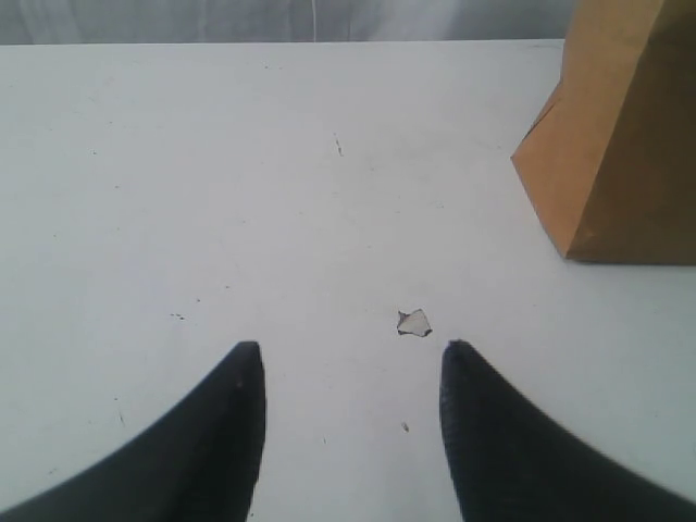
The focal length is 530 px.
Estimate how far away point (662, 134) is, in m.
0.34
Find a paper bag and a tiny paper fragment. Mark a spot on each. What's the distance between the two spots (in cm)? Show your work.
Paper bag: at (605, 160), depth ≈ 35.3 cm
Tiny paper fragment: at (414, 323), depth ≈ 34.1 cm
Difference in the image plane ≈ 16.4 cm
Depth difference = 35.3 − 34.1 = 1.2 cm
Total distance = √(difference in the image plane² + depth difference²) = √(16.4² + 1.2²) = 16.4 cm
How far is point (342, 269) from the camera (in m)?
0.38
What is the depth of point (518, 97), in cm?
60.2
